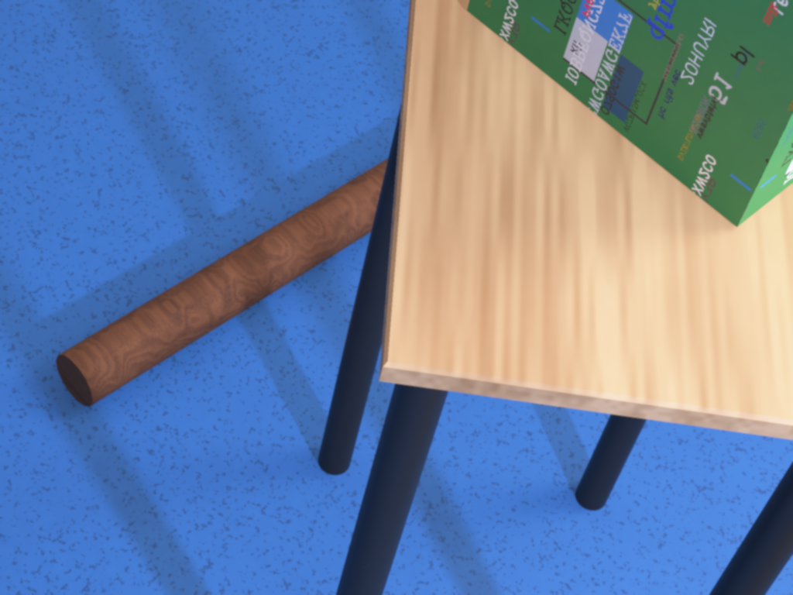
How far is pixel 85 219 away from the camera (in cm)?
80.3

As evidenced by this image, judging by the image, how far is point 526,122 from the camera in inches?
18.82

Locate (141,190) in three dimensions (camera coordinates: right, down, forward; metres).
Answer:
(-0.117, -0.049, 0.818)

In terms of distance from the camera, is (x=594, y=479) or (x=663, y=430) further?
(x=663, y=430)

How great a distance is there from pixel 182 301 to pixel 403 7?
0.805ft

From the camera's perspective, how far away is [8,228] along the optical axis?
792 millimetres

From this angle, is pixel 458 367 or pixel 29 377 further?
pixel 29 377

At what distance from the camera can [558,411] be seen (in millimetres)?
780

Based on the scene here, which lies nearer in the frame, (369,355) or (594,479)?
(369,355)

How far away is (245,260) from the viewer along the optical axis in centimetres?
77.0

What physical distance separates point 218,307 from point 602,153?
0.315 m

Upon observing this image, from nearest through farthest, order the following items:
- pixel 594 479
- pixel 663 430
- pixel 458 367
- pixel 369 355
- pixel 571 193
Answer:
pixel 458 367, pixel 571 193, pixel 369 355, pixel 594 479, pixel 663 430

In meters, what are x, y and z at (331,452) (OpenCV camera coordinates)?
(-0.027, 0.063, 0.729)

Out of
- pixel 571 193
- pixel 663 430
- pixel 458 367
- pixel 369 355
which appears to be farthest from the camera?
pixel 663 430

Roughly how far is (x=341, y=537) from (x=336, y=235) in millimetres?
143

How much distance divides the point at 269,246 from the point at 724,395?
1.223 ft

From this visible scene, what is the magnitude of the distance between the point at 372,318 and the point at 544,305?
0.220 meters

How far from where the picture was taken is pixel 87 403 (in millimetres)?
735

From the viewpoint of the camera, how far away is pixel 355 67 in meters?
0.888

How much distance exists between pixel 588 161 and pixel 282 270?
32.2 centimetres

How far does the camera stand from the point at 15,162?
816 millimetres

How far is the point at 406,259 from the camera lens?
1.452 ft

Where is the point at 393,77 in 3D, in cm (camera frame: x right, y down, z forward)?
(-0.1, -11.0, 88.8)
